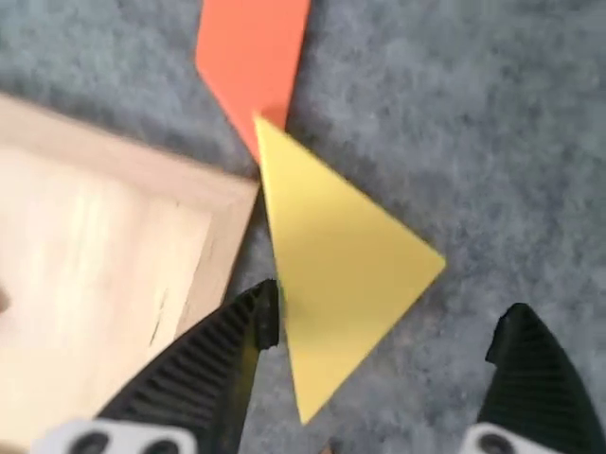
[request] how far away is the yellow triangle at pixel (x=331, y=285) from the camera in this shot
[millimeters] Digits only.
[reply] 122
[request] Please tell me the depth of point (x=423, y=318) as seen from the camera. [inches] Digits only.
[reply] 5.5
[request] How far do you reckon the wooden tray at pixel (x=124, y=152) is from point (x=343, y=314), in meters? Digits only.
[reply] 0.077
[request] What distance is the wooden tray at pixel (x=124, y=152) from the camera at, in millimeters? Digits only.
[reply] 120
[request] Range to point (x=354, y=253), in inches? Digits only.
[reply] 4.7
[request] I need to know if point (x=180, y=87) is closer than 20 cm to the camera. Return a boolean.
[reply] True
